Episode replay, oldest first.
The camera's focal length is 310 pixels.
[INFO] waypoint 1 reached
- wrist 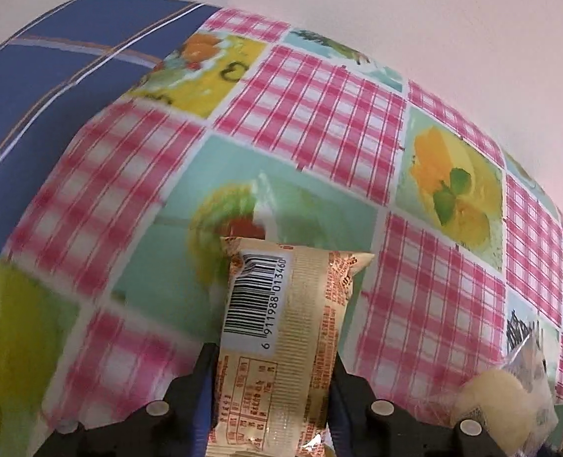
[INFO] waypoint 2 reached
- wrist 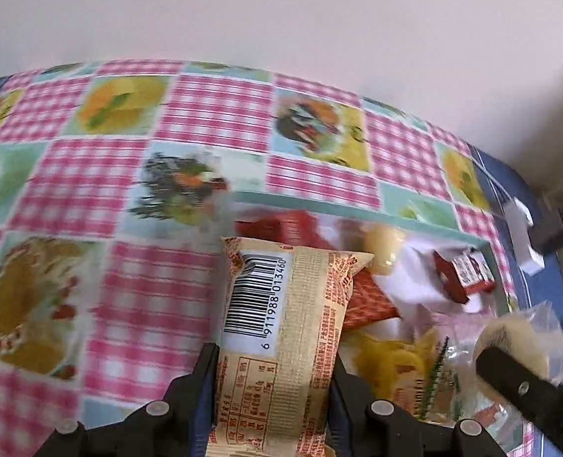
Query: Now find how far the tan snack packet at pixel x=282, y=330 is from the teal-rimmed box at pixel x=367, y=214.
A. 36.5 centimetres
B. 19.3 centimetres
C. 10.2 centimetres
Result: B.
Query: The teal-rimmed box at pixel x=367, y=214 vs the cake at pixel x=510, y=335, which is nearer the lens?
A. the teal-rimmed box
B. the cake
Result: B.
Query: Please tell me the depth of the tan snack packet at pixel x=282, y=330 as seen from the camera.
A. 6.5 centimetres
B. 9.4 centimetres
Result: B.
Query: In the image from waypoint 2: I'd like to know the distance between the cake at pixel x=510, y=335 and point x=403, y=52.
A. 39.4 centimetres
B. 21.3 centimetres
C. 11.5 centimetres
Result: A.
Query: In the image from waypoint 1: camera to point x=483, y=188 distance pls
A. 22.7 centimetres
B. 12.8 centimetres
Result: A.
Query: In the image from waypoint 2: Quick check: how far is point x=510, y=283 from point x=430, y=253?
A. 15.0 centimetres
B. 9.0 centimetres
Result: A.
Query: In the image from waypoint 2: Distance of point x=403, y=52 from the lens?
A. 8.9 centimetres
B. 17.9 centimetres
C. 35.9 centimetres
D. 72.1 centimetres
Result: C.
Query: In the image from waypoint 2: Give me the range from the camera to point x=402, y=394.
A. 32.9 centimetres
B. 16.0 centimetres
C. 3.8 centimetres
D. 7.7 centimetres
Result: B.
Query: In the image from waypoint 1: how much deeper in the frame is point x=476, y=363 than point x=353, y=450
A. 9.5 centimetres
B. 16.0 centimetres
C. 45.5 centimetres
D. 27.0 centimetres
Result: A.
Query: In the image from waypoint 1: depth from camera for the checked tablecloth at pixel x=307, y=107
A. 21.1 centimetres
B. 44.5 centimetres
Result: A.
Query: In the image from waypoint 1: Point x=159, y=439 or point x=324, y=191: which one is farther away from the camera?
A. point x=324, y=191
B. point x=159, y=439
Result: A.
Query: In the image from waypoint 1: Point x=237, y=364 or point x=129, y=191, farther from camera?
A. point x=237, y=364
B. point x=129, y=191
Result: B.
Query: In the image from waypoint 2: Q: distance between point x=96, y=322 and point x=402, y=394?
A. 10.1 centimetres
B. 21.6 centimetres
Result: B.
